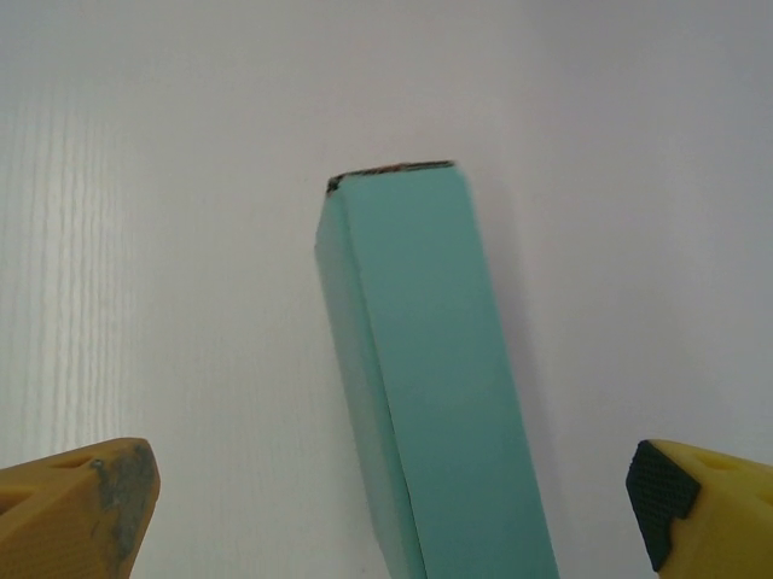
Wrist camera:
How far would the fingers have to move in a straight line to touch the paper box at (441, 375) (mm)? 44
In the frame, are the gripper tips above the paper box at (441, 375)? no
